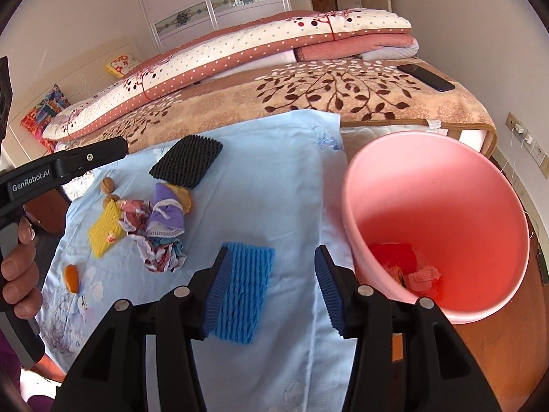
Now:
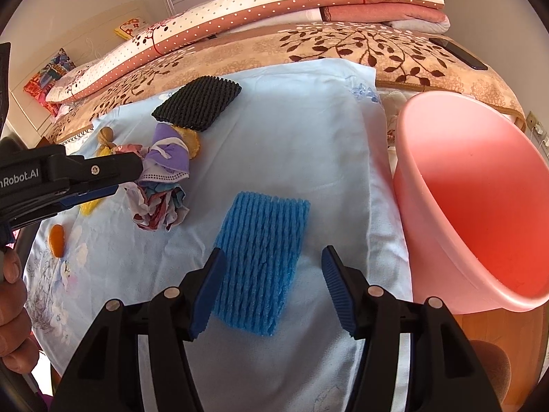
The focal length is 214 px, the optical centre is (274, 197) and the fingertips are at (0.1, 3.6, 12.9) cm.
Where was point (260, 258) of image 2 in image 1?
[239, 289]
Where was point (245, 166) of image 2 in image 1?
[227, 220]
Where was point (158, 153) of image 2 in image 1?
[160, 215]
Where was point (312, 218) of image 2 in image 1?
[276, 260]
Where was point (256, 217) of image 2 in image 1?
[236, 260]
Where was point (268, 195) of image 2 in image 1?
[244, 244]
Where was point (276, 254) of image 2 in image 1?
[251, 287]
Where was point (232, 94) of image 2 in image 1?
[215, 152]
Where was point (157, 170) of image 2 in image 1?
[160, 228]
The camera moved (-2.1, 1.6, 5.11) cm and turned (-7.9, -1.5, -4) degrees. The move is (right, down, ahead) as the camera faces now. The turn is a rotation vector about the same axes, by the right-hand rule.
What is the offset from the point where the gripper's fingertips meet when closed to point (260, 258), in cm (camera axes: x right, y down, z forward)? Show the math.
Match in image 1: (239, 289)
Lens distortion: too large to triangulate
Depth ≈ 12.3 cm
Right of the camera = (x − centre x) × depth / focal length = (260 − 274) × 12.3 / 214 = -0.8 cm
Down from the camera = (y − centre y) × depth / focal length = (258 − 197) × 12.3 / 214 = 3.5 cm
Offset = (right, down, depth) − fingertips = (-0.8, 3.5, 12.3) − (0.1, 3.6, 12.9) = (-0.9, -0.1, -0.6) cm
Between the fingers? yes
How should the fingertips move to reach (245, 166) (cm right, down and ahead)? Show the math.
Match in image 1: (227, 220)
Lens distortion: small
With the camera's turn undone = (227, 220) rotated by (7.9, 1.5, 4) degrees = (233, 187)
Disparity in y = 187 − 166 = 21 px
Pixels from centre = 187 − 197 = -10 px
Depth = (focal length × move down − pixels from centre × move ahead) / disparity = (214 × 1.6 − (-10) × 5.11) / 21 = (342.4 − (-51.1)) / 21 = 393.5 / 21 = 18.7 cm
Right of the camera = (x − centre x) × depth / focal length = (245 − 274) × 18.7 / 214 = -2.5 cm
Down from the camera = (y − centre y) × depth / focal length = (166 − 197) × 18.7 / 214 = -2.7 cm
Offset = (right, down, depth) − fingertips = (-2.5, -2.7, 18.7) − (0.1, 3.6, 12.9) = (-2.6, -6.3, 5.8) cm
Between the fingers? no
